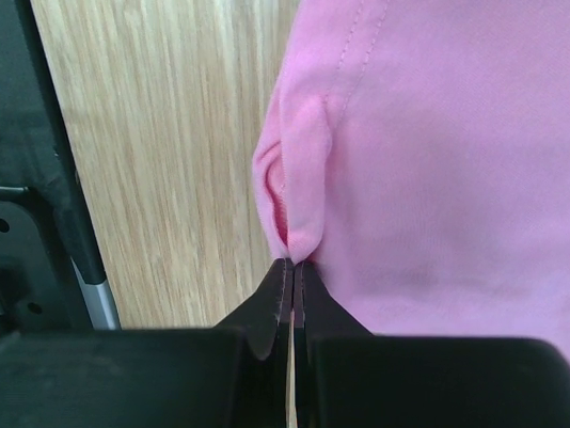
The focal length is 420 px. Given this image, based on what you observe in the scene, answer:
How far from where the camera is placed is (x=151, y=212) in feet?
0.514

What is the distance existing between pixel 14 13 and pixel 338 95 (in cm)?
9.9

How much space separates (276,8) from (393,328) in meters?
0.119

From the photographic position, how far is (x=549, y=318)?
5.82 inches

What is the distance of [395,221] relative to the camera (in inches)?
5.50

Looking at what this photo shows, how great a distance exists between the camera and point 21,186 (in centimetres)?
15.7

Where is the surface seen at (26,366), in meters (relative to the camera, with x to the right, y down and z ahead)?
(-0.021, 0.012, 0.034)

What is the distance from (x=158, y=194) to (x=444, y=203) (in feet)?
0.326

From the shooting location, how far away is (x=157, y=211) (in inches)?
6.14

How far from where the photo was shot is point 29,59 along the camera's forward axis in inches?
5.25

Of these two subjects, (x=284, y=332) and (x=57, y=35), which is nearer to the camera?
(x=284, y=332)

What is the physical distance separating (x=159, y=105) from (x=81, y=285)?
9.4 centimetres

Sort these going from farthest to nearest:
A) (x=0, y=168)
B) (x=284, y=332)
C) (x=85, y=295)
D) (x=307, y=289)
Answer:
(x=85, y=295) > (x=0, y=168) > (x=307, y=289) > (x=284, y=332)

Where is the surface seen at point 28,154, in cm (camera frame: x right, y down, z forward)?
(-9.1, -2.1, 15.0)

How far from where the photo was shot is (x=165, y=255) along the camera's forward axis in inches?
6.52

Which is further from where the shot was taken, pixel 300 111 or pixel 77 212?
pixel 77 212

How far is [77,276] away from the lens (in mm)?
180

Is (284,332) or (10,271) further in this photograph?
(10,271)

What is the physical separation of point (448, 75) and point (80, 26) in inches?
4.33

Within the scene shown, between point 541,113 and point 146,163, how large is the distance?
12.7 centimetres

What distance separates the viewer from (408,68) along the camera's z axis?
11.9 cm

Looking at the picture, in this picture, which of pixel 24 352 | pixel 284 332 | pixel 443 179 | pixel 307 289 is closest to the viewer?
pixel 24 352

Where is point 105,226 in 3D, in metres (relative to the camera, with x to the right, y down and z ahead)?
(-0.069, 0.005, 0.163)
